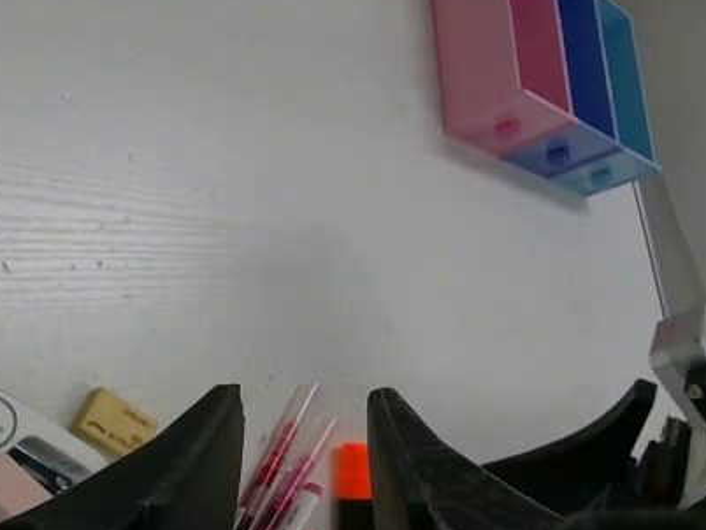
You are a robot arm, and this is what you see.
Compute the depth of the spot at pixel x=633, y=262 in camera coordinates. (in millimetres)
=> 740 millimetres from the camera.
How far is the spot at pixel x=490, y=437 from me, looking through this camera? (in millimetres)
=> The spot at pixel x=490, y=437 sits about 496 millimetres away.
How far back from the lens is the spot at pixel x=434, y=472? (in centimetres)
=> About 9.2 centimetres from the camera.
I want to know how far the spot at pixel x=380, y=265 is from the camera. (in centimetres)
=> Depth: 46.3 centimetres.
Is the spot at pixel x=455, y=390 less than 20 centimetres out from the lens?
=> no
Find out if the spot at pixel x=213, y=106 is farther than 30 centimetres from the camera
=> yes
